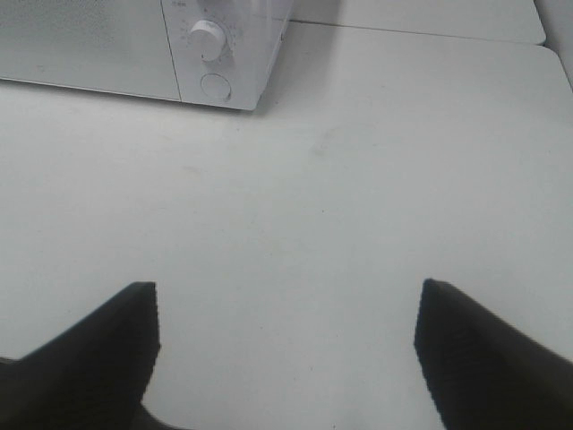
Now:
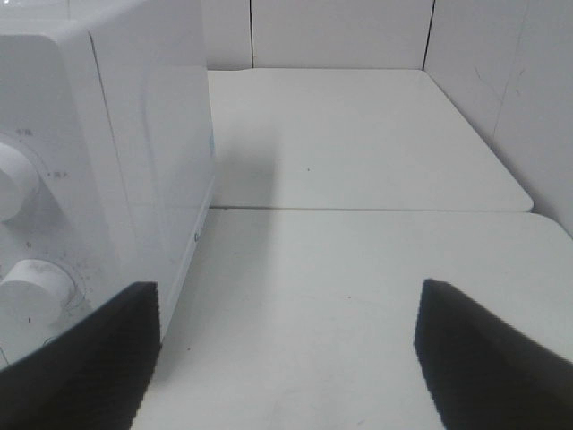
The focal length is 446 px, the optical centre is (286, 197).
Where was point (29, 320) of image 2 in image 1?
[202, 56]
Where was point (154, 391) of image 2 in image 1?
[258, 120]
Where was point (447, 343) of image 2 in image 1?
on the gripper
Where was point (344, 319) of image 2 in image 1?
[377, 98]
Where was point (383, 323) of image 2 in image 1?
[403, 103]
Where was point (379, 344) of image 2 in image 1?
[397, 114]
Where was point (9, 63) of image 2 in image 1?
out of view
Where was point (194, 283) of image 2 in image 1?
[279, 68]
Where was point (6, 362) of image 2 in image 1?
[178, 89]
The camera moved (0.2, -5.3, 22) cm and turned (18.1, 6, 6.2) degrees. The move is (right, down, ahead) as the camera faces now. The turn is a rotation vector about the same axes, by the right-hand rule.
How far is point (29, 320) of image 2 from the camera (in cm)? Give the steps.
Match in image 1: (202, 56)
Lens distortion: small
Without the rotation = (202, 56) rotated by (-18.1, -6, -6.2) degrees = (150, 212)
Shift in x = 150 - 29 = 121 px
Pixels from centre = 150 - 286 = -136 px
Depth = (focal length * move right - pixels from centre * move ahead) / shift = (446 * 0.2 - (-136) * 22) / 121 = (89.2 - (-2992)) / 121 = 3081.2 / 121 = 25.5 cm
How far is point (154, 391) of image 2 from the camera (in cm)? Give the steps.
Match in image 1: (258, 120)
Lens distortion: small
Without the rotation = (258, 120) rotated by (-18.1, -6, -6.2) degrees = (210, 268)
Shift in y = 268 - 391 = -123 px
Pixels from centre = 268 - 197 = 71 px
Depth = (focal length * move down - pixels from centre * move ahead) / shift = (446 * (-5.3) - 71 * 22) / (-123) = (-2363.8 - 1562) / (-123) = -3925.8 / (-123) = 31.9 cm
